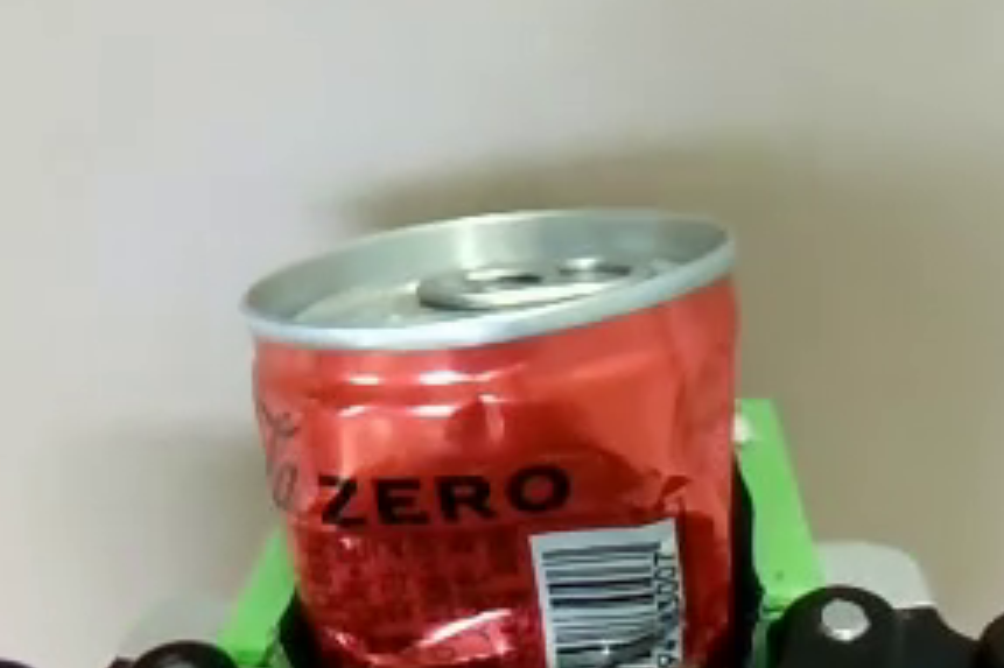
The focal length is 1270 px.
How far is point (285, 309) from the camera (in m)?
0.12
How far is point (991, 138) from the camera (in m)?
0.15
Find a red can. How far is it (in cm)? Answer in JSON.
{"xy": [495, 393], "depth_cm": 10.9}
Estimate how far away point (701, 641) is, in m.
0.12
